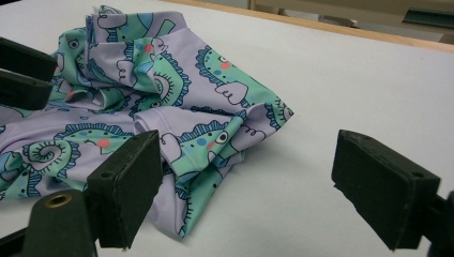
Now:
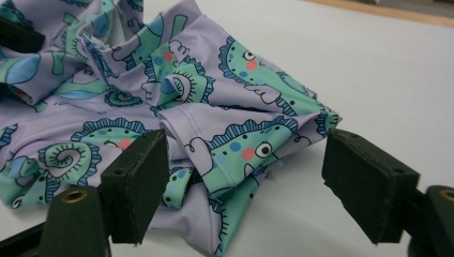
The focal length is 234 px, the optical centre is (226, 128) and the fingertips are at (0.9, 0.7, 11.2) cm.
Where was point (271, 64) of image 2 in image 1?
[242, 69]
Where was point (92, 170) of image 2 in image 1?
[71, 164]
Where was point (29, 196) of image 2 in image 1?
[12, 189]
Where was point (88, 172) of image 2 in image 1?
[67, 166]
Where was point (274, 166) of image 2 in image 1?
[236, 159]
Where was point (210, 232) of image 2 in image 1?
[174, 216]
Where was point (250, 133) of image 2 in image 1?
[214, 131]
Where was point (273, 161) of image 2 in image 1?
[233, 153]
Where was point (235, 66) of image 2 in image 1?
[210, 66]
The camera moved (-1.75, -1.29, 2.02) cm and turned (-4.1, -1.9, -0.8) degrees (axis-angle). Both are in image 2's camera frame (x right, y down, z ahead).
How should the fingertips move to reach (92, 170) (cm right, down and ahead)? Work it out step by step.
In image 1: (71, 164)
Lens distortion: small
Corrected for the turn = (71, 164) rotated by (4.1, 1.9, 0.8) degrees = (83, 144)
Parallax in y = 144 - 170 = -26 px
Pixels from centre = 144 - 128 = 16 px
Depth = (focal length * move down - pixels from centre * move ahead) / parallax = (234 * (-1.29) - 16 * 2.02) / (-26) = (-301.86 - 32.32) / (-26) = -334.18 / (-26) = 12.9 cm
Right of the camera = (x - centre x) * depth / focal length = (92 - 226) * 12.9 / 234 = -7.4 cm
Down from the camera = (y - centre y) * depth / focal length = (170 - 128) * 12.9 / 234 = 2.3 cm
Offset = (right, down, depth) - fingertips = (-7.4, 2.3, 12.9) - (0.9, 0.7, 11.2) = (-8.3, 1.6, 1.7) cm
Between the fingers? no
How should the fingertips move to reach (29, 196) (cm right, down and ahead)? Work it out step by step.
In image 1: (12, 189)
Lens distortion: small
Corrected for the turn = (12, 189) rotated by (4.1, 1.9, 0.8) degrees = (28, 167)
Parallax in y = 167 - 196 = -29 px
Pixels from centre = 167 - 128 = 39 px
Depth = (focal length * move down - pixels from centre * move ahead) / parallax = (234 * (-1.29) - 39 * 2.02) / (-29) = (-301.86 - 78.78) / (-29) = -380.64 / (-29) = 13.1 cm
Right of the camera ≈ -11.2 cm
Down from the camera ≈ 3.9 cm
Offset = (right, down, depth) - fingertips = (-11.2, 3.9, 13.1) - (0.9, 0.7, 11.2) = (-12.1, 3.2, 1.9) cm
Between the fingers? no
